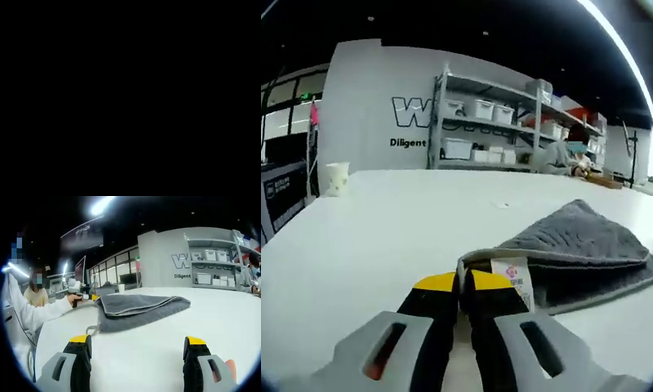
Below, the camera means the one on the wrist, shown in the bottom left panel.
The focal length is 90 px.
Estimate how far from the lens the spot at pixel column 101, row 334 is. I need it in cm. 18.6 centimetres
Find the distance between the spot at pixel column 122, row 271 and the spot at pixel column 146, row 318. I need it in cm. 430.9 centimetres
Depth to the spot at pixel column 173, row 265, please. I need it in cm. 236.9 centimetres
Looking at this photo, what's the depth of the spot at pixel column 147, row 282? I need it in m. 2.914 metres
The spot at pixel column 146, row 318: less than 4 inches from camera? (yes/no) No
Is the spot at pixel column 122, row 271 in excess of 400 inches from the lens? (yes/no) No
